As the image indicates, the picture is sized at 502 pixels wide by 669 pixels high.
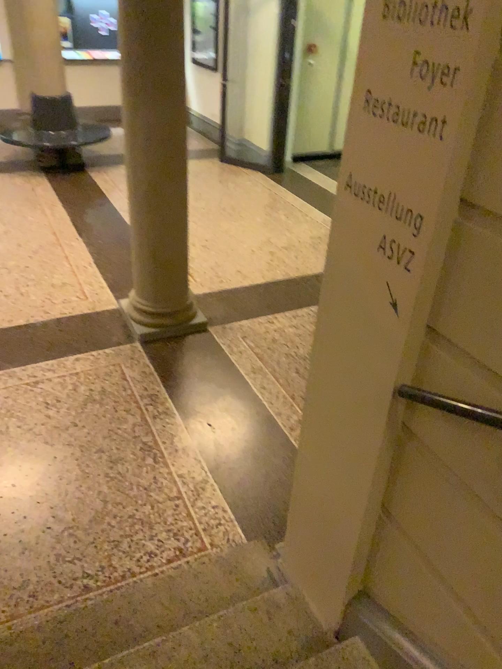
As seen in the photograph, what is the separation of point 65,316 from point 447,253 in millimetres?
3552

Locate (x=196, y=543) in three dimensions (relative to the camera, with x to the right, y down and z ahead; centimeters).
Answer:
(-25, 99, 256)

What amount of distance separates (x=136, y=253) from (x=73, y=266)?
3.53 feet

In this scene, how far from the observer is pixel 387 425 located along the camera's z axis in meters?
1.46

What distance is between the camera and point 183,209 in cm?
374

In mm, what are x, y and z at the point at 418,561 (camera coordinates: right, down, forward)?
(452, 630, 1494)

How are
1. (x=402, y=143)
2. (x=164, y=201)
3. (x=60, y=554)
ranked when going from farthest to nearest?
1. (x=164, y=201)
2. (x=60, y=554)
3. (x=402, y=143)

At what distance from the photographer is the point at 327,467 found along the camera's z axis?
1741 millimetres

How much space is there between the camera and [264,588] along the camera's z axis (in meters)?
2.14

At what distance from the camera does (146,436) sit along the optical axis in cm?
316

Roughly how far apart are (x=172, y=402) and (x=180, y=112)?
1.76 metres

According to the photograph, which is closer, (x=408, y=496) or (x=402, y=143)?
(x=402, y=143)

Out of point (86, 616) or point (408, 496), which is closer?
point (408, 496)

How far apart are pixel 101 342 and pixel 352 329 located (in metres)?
2.76

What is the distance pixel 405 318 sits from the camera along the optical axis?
128 centimetres

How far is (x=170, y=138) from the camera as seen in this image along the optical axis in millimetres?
3426

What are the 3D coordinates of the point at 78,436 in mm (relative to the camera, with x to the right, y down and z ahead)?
(-964, 614, 3129)

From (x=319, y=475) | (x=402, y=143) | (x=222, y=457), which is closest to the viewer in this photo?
(x=402, y=143)

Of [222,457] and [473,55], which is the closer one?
[473,55]

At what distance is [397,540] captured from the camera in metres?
1.57

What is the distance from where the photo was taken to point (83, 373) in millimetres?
3625

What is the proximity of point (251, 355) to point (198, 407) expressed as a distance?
2.19 feet

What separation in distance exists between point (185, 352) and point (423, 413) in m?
2.67
